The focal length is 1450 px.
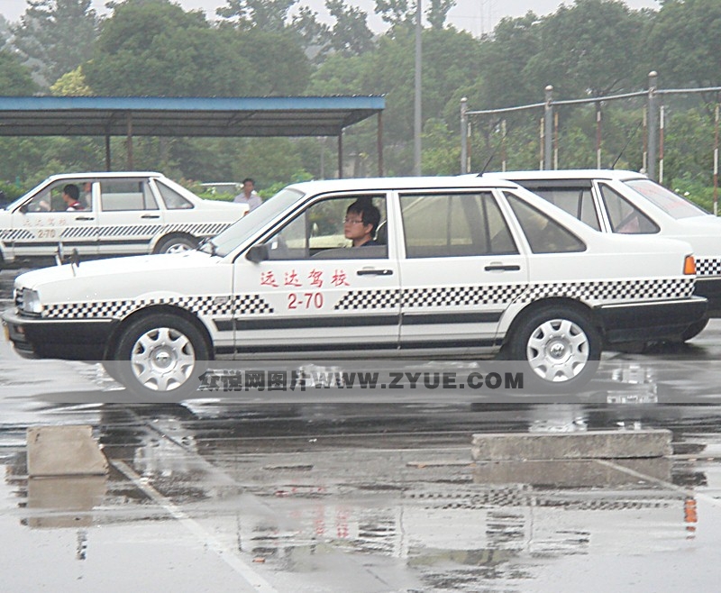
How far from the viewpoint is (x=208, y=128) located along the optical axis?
33.6 meters

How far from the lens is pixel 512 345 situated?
1055cm

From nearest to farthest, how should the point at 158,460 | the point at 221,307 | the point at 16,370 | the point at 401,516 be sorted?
1. the point at 401,516
2. the point at 158,460
3. the point at 221,307
4. the point at 16,370

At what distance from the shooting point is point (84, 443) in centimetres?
766

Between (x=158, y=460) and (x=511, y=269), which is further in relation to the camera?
(x=511, y=269)

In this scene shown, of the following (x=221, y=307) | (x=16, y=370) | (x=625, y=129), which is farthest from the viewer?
(x=625, y=129)

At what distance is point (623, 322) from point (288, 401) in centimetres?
254

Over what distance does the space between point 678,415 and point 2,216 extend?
48.3 ft

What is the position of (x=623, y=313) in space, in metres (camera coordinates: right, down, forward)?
(1.94, 0.12, 10.69)

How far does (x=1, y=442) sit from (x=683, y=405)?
4627 mm

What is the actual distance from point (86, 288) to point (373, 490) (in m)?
3.60

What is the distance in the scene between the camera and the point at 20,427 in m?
9.21

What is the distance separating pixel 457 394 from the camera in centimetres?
1072

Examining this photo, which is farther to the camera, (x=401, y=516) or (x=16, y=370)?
(x=16, y=370)

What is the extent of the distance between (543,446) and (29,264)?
1726cm

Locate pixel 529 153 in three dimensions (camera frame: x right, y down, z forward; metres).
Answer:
(4.28, -3.62, 36.69)

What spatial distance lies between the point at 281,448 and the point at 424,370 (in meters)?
3.75

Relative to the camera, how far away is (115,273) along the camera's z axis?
10156mm

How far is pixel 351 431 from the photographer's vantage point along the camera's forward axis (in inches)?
358

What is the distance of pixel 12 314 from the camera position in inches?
416

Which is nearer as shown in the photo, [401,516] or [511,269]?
[401,516]

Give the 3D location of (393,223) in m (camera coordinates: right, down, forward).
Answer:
(0.24, -0.52, 10.45)

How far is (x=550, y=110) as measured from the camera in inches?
845
